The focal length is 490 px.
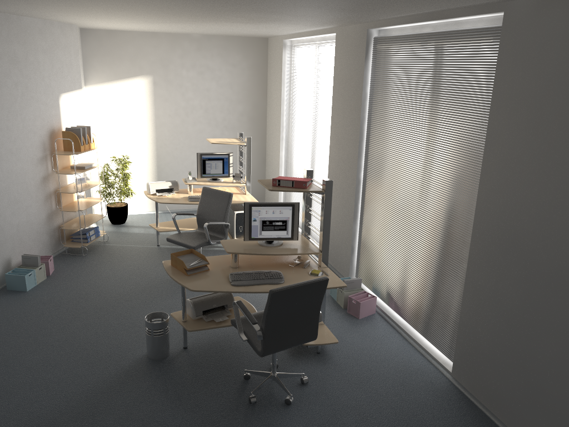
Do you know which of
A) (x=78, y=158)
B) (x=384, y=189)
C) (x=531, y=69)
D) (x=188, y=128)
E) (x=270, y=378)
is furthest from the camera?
(x=188, y=128)

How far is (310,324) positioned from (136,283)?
287cm

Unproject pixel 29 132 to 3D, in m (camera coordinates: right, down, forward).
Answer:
(-3.08, -0.98, 5.95)

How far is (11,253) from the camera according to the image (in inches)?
228

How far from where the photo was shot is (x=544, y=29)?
310 cm

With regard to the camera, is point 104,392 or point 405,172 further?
point 405,172

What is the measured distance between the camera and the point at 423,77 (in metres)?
4.46

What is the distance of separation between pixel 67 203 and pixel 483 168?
5403 mm

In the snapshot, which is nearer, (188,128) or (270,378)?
(270,378)

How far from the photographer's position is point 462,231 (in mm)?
4077

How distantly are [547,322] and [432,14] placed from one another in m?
2.61

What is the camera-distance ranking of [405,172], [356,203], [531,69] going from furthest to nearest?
[356,203] → [405,172] → [531,69]

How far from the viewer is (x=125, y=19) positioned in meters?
5.65

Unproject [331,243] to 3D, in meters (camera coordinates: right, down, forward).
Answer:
(0.62, 0.40, 6.47)

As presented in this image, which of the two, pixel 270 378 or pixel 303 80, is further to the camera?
pixel 303 80

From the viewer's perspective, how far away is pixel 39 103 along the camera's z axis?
240 inches

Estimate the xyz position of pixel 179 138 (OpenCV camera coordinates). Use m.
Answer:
(-1.81, -1.29, 8.45)

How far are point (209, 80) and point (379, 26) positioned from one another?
13.3 ft

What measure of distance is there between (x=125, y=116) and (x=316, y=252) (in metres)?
4.97

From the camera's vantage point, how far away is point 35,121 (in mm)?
6045

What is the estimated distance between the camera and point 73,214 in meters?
7.03

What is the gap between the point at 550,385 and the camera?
10.6 ft

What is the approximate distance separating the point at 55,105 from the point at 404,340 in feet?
17.0
